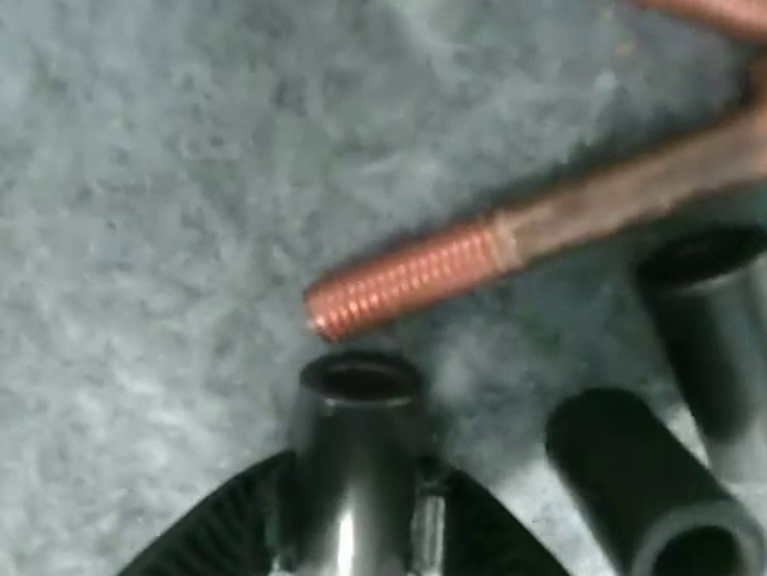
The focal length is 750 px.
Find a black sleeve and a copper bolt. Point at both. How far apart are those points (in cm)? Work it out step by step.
Black sleeve: pixel (355, 453), depth ≈ 11.0 cm
Copper bolt: pixel (574, 230), depth ≈ 11.2 cm
Offset in the image plane ≈ 4.6 cm
Depth offset = 11.2 - 11.0 = 0.2 cm
Straight-line distance = √(offset in the image plane² + depth offset²) = √(4.6² + 0.2²) = 4.6 cm
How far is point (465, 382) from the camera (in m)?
0.131
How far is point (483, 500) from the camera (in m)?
0.114
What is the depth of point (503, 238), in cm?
11.4
